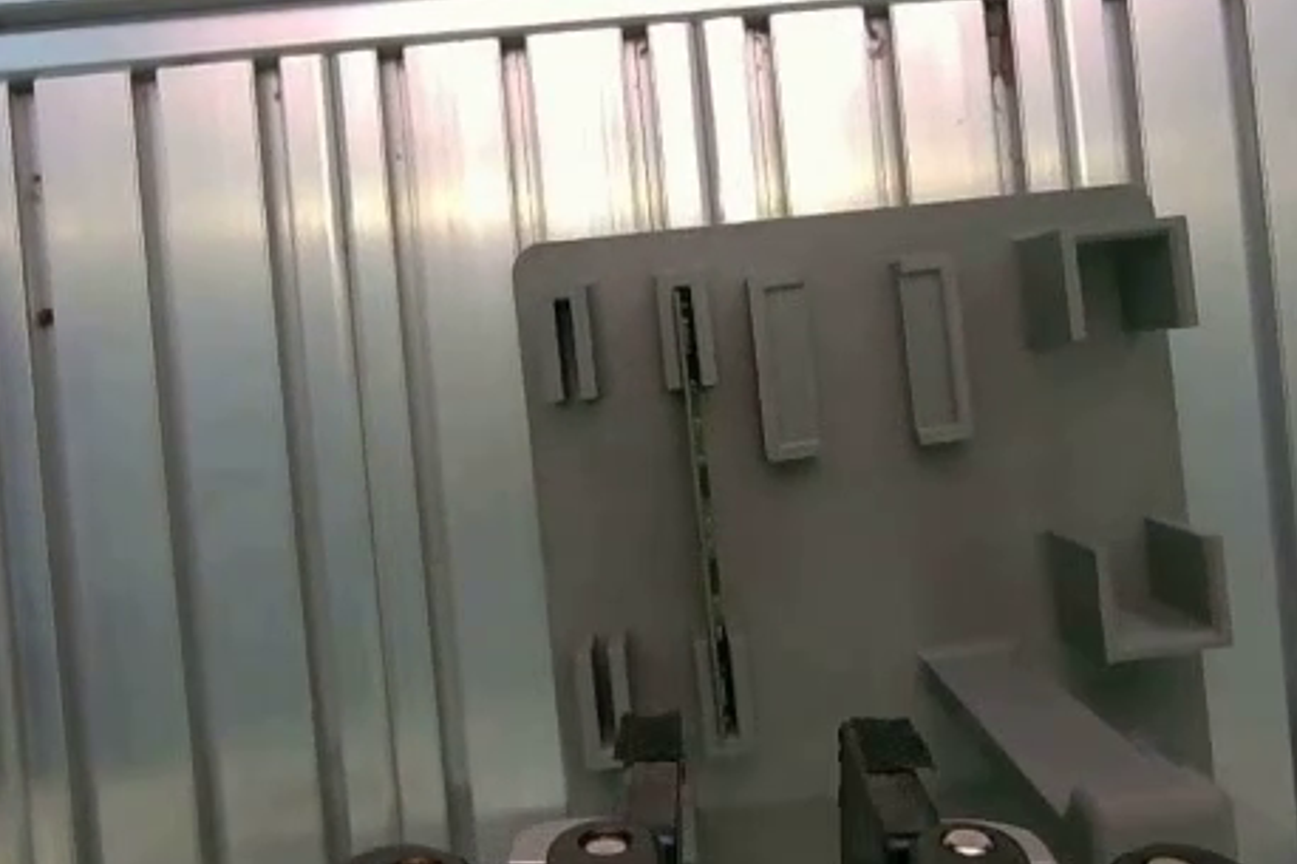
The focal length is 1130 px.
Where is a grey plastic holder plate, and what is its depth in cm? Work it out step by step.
Position in the image: (938, 409)
Edge pixels: (546, 584), (1180, 518)
Apparent span = sqrt((1180 - 546)^2 + (584 - 518)^2) = 637 px
Real span ≈ 20.4 cm
Distance = focal length * real span / apparent span = 1130 * 20.4 / 637 = 36.2 cm
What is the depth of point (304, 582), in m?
0.360
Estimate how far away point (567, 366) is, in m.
0.344
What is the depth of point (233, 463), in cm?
35.9
